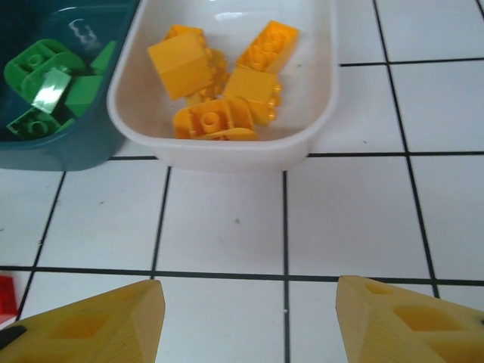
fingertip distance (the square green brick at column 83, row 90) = 251 millimetres.
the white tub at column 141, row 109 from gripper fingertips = 206 millimetres.
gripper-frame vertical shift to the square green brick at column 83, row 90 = Up 30 millimetres.
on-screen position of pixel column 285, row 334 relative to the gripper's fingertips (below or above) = Below.
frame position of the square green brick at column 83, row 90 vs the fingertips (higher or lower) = Higher.
